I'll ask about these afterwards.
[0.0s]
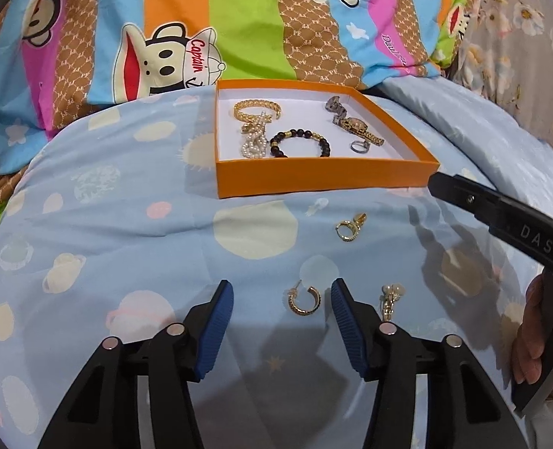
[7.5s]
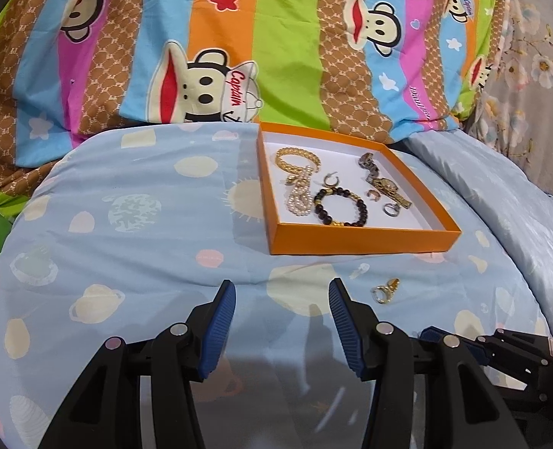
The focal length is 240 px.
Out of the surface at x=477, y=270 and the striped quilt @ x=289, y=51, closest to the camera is the surface at x=477, y=270.
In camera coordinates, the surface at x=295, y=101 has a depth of 0.414 m.
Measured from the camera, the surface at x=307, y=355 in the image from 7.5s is 0.126 m away.
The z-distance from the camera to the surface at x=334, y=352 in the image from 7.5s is 0.128 m.
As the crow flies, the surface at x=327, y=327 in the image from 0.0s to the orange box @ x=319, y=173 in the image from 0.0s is 0.106 m.
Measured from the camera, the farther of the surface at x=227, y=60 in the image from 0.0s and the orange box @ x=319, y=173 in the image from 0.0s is the surface at x=227, y=60 in the image from 0.0s.
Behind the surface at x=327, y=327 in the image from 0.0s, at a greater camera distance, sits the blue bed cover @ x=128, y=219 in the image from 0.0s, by 0.030 m.
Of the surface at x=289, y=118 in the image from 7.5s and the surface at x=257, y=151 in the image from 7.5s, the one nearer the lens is the surface at x=257, y=151 in the image from 7.5s.
